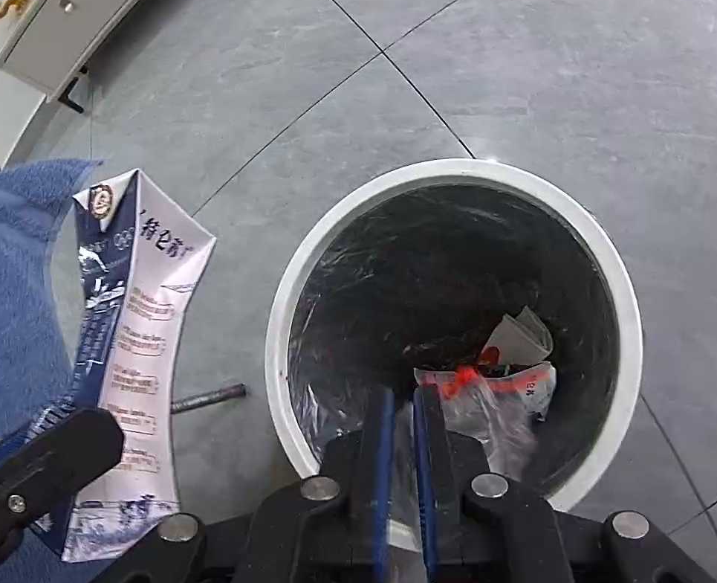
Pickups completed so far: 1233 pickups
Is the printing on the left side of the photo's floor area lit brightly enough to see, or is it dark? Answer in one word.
Bright

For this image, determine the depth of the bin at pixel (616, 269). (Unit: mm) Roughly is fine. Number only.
232

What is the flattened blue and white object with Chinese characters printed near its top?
It is an empty, squashed drink carton.

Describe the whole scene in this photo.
A black gripper reaches over a round bin with a white rim and a dark liner, which has some crumpled wrappers and clear plastic at the bottom. To the left there is a flattened blue and white carton and some blue fabric. The floor is covered in grey tiles, and part of a white cabinet shows in the top left corner.

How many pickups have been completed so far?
So far, 1233 pickups have been completed.

